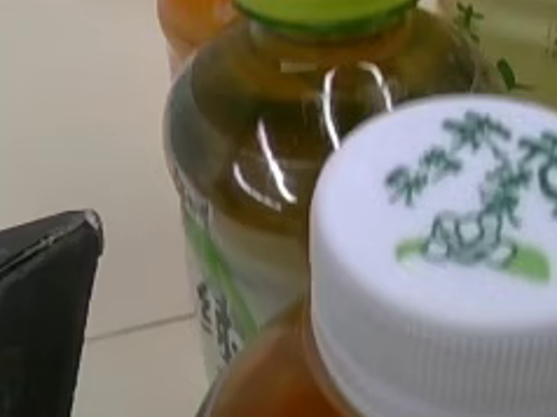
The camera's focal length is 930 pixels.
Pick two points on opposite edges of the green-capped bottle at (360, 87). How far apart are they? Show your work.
Real span ≈ 5.4 cm
Edge pixels: (166, 125), (485, 64)
Span in pixels = √((485 − 166)² + (125 − 64)²) = 325 px
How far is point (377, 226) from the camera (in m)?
0.080
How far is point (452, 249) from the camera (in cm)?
7.8
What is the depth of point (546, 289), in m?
0.074
